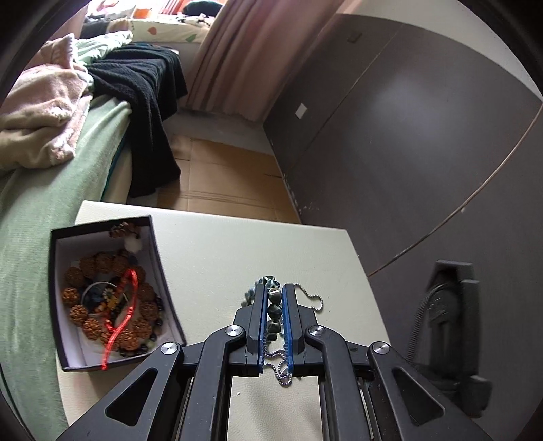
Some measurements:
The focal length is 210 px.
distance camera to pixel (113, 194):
39.3 centimetres.
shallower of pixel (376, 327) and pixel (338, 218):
Pixel (376, 327).
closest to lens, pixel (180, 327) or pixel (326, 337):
Pixel (326, 337).
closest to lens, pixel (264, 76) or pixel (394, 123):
Pixel (394, 123).
